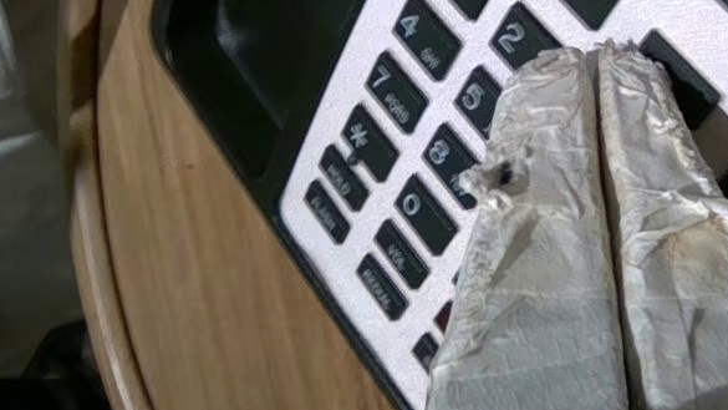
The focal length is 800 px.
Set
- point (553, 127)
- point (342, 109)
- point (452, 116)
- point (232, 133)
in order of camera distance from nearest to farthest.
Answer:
1. point (553, 127)
2. point (452, 116)
3. point (342, 109)
4. point (232, 133)

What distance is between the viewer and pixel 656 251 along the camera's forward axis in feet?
0.27

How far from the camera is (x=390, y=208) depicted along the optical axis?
174 mm

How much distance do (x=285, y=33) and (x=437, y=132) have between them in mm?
74

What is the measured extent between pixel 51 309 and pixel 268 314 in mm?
445

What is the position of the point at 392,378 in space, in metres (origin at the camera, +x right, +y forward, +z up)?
(0.007, 0.193, -0.040)

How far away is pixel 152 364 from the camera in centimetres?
34.4

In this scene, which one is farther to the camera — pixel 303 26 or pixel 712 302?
pixel 303 26

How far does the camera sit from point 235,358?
11.84 inches

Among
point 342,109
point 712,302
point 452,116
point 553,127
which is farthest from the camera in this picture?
point 342,109

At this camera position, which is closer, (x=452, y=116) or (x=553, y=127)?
(x=553, y=127)

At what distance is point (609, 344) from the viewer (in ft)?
0.25

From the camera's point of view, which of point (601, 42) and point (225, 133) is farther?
point (225, 133)

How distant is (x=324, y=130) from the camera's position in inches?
7.28

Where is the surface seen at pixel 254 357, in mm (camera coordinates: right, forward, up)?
(-36, 293, -51)

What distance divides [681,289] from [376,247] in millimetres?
106

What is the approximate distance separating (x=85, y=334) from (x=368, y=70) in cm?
53.4

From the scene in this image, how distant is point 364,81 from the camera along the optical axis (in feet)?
0.55

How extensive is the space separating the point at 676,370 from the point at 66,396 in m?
0.58

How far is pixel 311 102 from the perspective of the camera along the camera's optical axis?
18.6 cm

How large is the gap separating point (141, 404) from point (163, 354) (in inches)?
1.01

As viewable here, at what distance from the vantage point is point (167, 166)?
313 millimetres

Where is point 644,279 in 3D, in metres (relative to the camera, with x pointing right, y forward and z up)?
(0.029, 0.081, -0.008)
